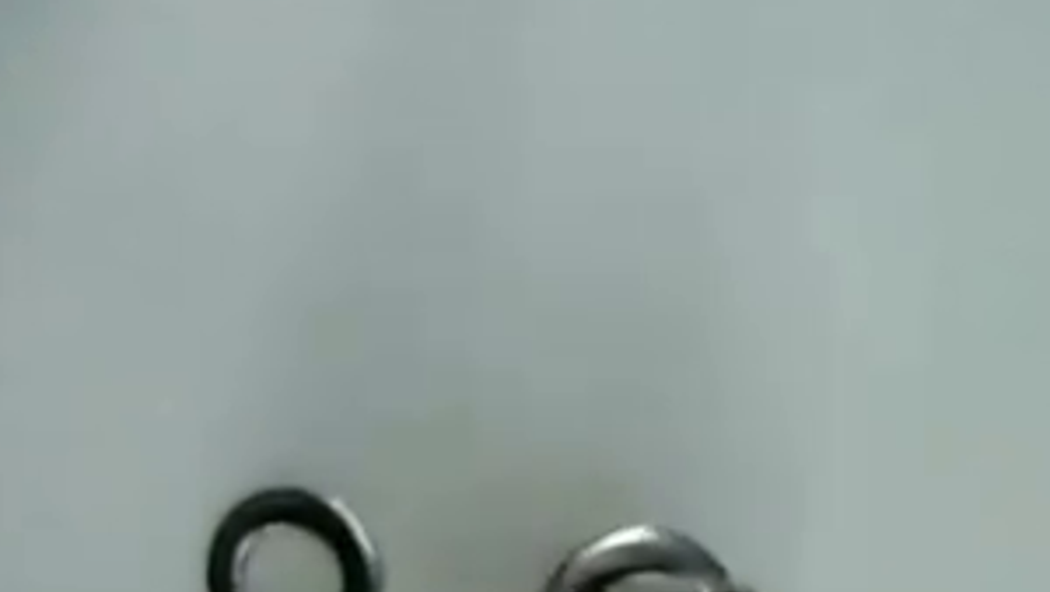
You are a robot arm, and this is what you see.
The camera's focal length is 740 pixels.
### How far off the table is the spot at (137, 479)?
~0.0 centimeters.

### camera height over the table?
~14.1 centimeters.

